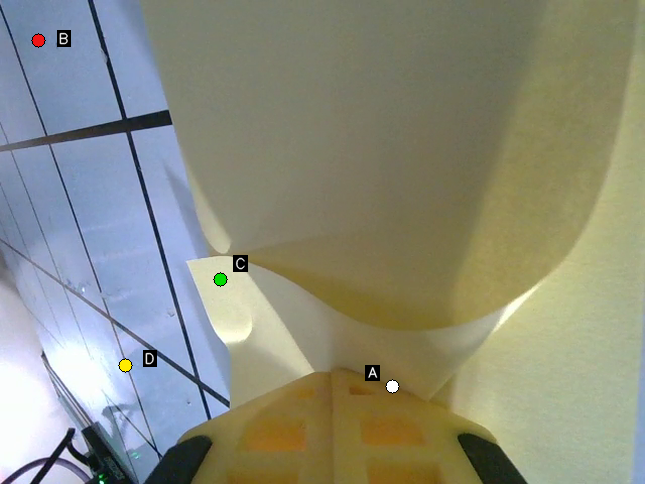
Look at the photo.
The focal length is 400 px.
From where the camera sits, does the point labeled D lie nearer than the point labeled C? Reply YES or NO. NO
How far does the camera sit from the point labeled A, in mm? 81
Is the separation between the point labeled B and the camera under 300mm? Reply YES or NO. YES
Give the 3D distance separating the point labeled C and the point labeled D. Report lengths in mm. 171
